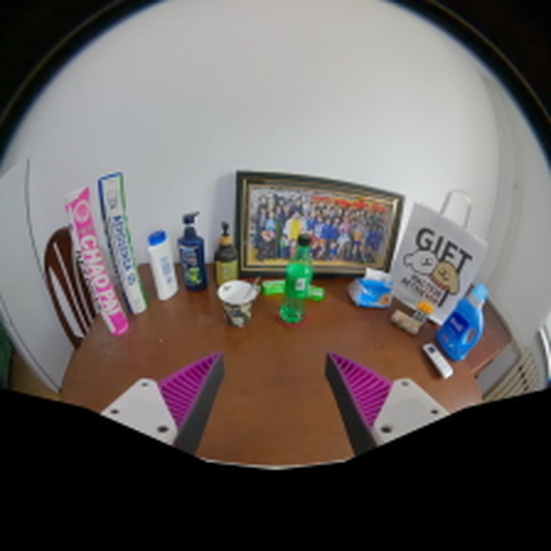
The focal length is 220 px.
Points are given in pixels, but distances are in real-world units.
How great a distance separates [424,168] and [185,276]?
1036 millimetres

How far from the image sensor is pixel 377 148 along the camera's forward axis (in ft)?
2.067

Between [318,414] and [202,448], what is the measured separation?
24.3cm

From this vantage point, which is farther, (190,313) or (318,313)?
(318,313)

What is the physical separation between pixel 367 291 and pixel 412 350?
0.797ft

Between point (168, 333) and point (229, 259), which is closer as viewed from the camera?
point (168, 333)

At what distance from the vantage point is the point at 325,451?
0.964 feet

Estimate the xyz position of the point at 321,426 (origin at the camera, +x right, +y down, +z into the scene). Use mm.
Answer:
(90, 304, 343)

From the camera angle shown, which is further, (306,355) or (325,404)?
(306,355)

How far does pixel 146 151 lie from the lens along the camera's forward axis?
0.533 m

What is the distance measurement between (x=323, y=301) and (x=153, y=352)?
1.720 ft

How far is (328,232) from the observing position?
0.724 m

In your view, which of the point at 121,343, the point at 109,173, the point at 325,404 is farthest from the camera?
the point at 109,173

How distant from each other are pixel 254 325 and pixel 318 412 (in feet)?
0.933

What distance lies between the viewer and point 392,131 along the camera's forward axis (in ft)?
1.932

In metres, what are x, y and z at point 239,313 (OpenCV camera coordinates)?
(-0.090, 0.097, 0.525)

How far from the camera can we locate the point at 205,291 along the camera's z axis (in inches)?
26.21

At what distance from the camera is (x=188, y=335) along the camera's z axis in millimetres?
508

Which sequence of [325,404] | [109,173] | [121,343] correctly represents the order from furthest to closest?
[109,173] → [121,343] → [325,404]

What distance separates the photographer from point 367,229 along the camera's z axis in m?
0.740

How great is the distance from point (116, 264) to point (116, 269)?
0.054ft

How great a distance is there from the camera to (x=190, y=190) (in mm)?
647

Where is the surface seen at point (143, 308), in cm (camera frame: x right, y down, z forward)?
(-39.3, 10.1, 54.9)
